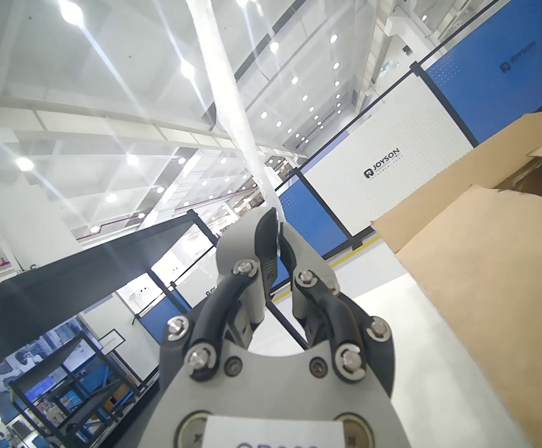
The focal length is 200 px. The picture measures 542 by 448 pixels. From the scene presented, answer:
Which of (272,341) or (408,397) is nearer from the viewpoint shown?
(408,397)

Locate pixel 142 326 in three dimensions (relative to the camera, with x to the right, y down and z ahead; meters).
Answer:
(-2.460, 1.870, 3.563)

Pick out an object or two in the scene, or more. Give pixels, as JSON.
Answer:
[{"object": "strip", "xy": [229, 85]}]

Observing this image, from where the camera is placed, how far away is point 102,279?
0.487m

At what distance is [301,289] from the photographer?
0.080 m

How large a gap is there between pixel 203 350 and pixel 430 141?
251.9 centimetres

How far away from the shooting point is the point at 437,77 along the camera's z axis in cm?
172.5

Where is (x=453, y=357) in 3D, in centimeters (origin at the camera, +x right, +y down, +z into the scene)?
(24.2, 18.2, 25.5)

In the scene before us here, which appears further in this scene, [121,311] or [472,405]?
[121,311]

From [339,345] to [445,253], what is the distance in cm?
20.0

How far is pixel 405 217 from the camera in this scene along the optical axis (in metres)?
0.313

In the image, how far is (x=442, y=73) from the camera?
1700mm

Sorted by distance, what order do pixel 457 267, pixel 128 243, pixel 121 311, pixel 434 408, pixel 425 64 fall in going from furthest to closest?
pixel 121 311
pixel 425 64
pixel 128 243
pixel 434 408
pixel 457 267

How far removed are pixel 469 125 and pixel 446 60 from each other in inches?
24.59

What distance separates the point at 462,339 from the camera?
12.3cm

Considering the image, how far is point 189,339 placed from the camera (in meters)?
0.069

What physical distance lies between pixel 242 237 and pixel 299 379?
59mm

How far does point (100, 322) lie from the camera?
319.9cm
